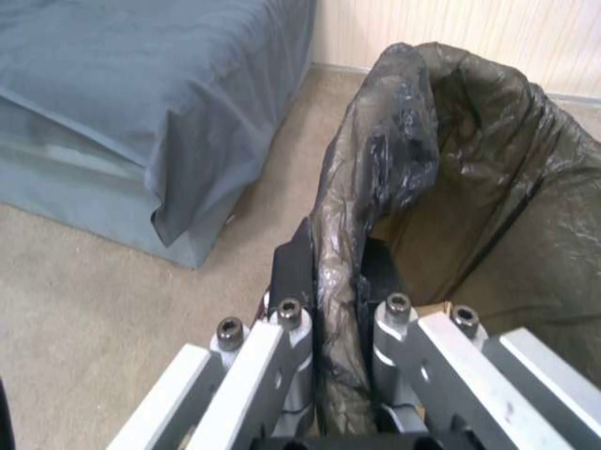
The 3D distance between the trash bin seen at (489, 181) and point (310, 199) comes to 21.2 in.
The trash bin seen at (489, 181) lies at roughly 7.8 in from the camera.
When point (380, 42) and point (569, 280) are compared by camera distance, the farther is point (380, 42).
